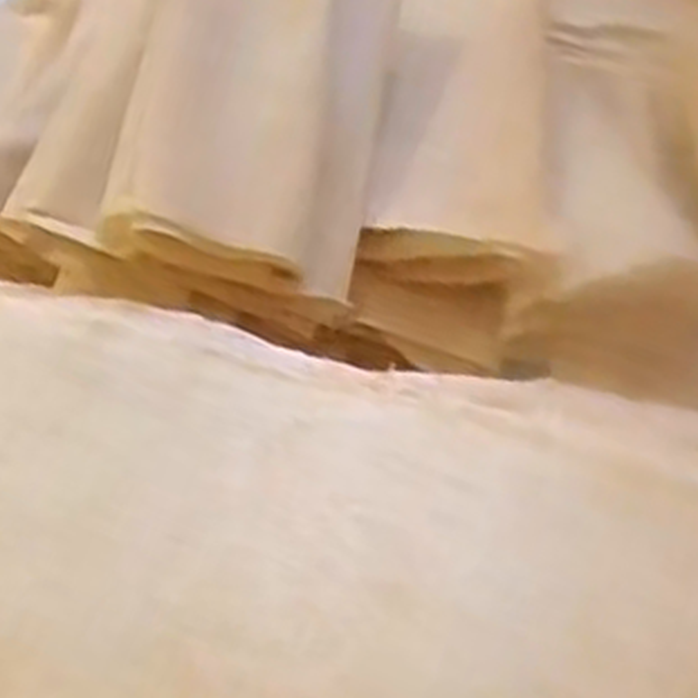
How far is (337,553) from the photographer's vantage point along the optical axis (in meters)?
0.485

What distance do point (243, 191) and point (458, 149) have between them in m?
0.157

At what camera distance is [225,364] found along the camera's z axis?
566 millimetres

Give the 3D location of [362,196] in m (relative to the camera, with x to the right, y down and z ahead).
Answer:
(0.007, -0.079, 0.680)

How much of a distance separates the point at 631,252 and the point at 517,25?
20.6cm

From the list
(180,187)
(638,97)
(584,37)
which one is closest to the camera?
(180,187)

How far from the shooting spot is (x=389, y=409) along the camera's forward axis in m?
0.553

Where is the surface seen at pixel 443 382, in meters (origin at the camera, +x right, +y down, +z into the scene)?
(0.043, 0.016, 0.585)

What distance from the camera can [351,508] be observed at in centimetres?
50.1

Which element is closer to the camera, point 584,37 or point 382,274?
point 382,274

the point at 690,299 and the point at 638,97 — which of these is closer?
the point at 690,299

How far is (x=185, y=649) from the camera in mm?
448

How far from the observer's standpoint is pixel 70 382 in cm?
54.4

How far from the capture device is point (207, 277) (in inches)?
24.84

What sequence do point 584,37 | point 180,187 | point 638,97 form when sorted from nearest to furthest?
point 180,187
point 638,97
point 584,37

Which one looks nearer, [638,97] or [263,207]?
[263,207]

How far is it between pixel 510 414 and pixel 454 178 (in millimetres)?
202

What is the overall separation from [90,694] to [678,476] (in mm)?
257

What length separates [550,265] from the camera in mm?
673

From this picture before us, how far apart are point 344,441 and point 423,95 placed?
0.287m

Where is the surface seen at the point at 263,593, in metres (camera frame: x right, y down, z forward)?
(-0.032, 0.092, 0.469)

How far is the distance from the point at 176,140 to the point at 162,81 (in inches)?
1.68

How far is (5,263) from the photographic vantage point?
2.218 ft
